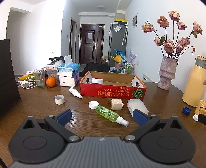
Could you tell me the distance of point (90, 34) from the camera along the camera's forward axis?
4.333 m

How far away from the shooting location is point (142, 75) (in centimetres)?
168.6

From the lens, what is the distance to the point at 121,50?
9.933 feet

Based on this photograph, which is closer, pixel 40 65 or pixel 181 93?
pixel 181 93

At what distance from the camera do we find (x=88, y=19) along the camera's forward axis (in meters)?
3.947

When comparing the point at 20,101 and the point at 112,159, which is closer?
the point at 112,159

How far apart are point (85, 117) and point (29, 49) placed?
3.500 meters

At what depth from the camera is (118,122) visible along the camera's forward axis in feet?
1.007

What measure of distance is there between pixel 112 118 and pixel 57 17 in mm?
3116

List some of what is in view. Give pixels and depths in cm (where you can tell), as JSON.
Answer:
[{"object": "translucent white case", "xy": [137, 107]}, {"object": "red cardboard box", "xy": [112, 92], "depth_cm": 46.7}, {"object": "white tape roll", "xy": [59, 99], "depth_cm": 41.8}, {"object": "green spray bottle", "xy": [110, 115], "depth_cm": 32.6}, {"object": "white cap", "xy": [93, 105], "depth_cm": 39.8}, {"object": "small white bottle", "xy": [74, 92], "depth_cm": 46.6}]

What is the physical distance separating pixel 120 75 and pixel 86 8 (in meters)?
4.247

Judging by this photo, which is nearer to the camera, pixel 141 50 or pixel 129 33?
pixel 141 50

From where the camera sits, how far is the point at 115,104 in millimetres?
382

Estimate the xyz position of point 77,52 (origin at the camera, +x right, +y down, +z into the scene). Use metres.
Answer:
(-1.211, -1.610, 4.297)

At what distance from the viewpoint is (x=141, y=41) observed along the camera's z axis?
1704mm

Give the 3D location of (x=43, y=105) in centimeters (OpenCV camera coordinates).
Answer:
(-27.0, 8.8, 37.4)

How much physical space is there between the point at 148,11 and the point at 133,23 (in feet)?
2.794

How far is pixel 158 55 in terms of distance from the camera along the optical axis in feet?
3.765
